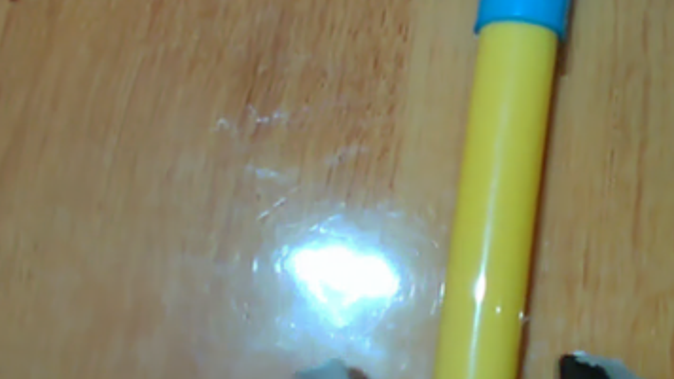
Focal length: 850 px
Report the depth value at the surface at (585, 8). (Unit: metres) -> 0.236 metres
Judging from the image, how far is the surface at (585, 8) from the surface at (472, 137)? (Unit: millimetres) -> 56 millimetres
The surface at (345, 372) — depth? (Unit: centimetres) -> 21.7 centimetres
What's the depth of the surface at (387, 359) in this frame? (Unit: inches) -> 8.7 inches
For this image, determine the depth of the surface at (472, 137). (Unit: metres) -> 0.210 metres
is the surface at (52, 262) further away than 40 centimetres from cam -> no
